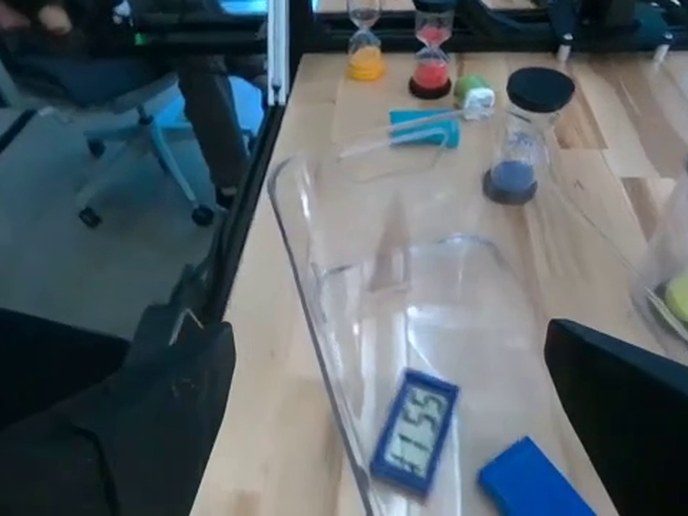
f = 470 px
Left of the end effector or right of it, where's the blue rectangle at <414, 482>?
I'm going with right.
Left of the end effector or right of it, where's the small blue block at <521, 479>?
I'm going with right.
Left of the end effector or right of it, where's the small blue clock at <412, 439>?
I'm going with right.
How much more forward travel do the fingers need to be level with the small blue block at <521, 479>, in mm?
Approximately 85 mm.
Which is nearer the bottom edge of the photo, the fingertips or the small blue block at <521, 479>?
The small blue block at <521, 479> is nearer the bottom of the photo than the fingertips.
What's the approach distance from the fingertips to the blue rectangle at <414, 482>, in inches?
3.4 in in the pointing direction.
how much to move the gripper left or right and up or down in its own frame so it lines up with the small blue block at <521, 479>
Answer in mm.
The gripper should go 73 mm right and 132 mm down.
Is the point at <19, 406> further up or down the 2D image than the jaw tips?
In the 2D image, the point at <19, 406> appears further down.
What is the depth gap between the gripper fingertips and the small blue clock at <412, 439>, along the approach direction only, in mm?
107 mm or so.
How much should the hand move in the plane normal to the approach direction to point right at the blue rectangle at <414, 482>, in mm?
In the gripper's own frame, pointing the fingers straight at the blue rectangle at <414, 482> calls for a shift of 20 mm right and 136 mm down.
